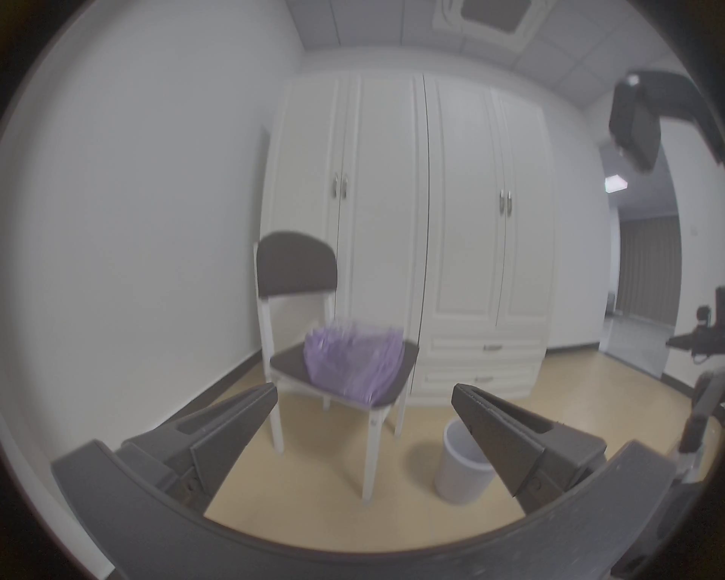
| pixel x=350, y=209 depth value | 83 centimeters |
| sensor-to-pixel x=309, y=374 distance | 43 centimeters |
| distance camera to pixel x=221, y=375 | 86 centimeters |
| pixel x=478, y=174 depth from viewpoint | 76 centimeters |
